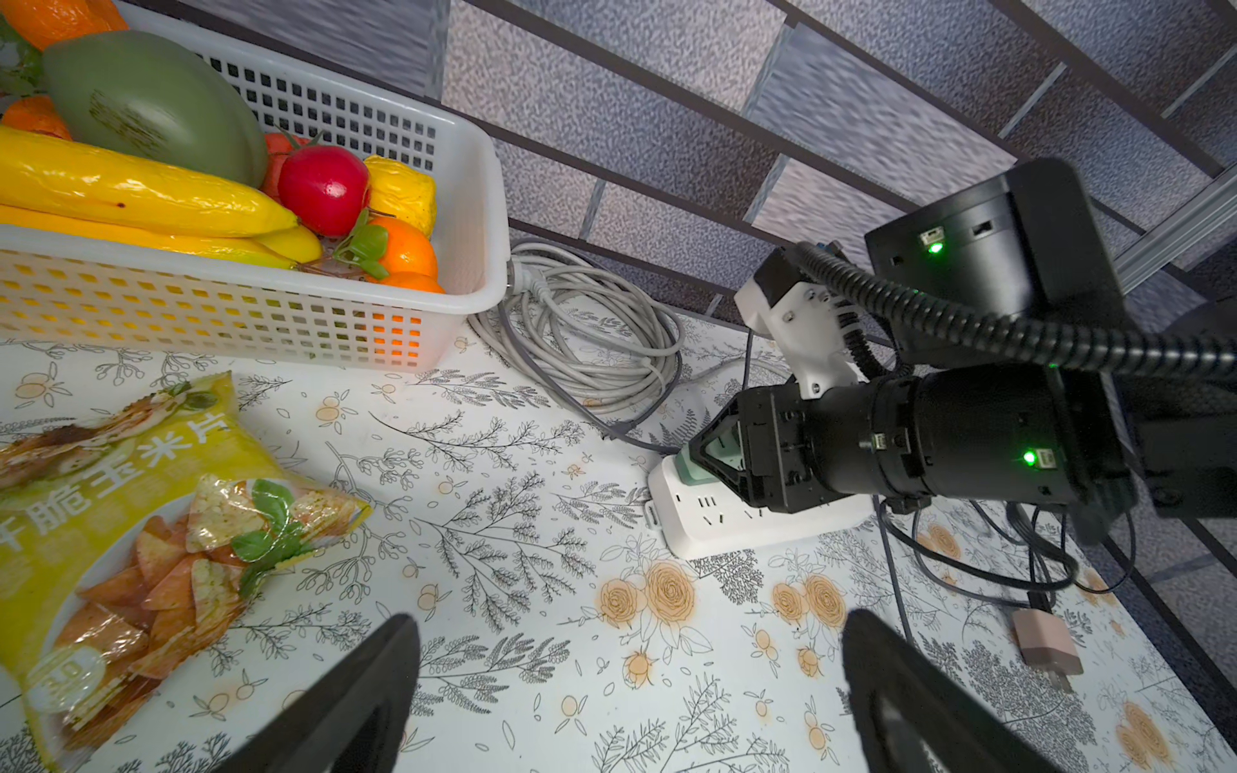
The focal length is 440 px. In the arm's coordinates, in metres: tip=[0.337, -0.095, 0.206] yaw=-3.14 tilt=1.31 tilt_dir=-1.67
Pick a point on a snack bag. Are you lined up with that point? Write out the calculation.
Snack bag: at (120, 509)
Where the gripper would land, going straight down: (481, 771)
Error right in the picture ~ -0.181 m
Error up in the picture ~ 0.068 m
Picture right, in the arm's axes = (cos(yaw), sin(yaw)) = (cos(-3.14), sin(-3.14)) = (-1.000, -0.002)
Picture up, in the arm's axes = (-sin(yaw), cos(yaw)) = (0.002, -1.000)
Move = error right * picture right + error up * picture up = -0.181 * (-1.000, -0.002) + 0.068 * (0.002, -1.000) = (0.181, -0.068) m
New position = tip + move = (0.337, -0.095) + (0.181, -0.068) = (0.518, -0.163) m
Distance to move = sqrt(0.181**2 + (-0.068)**2) = 0.193 m
Lined up (within 0.02 m)? 0.193 >= 0.02, so no
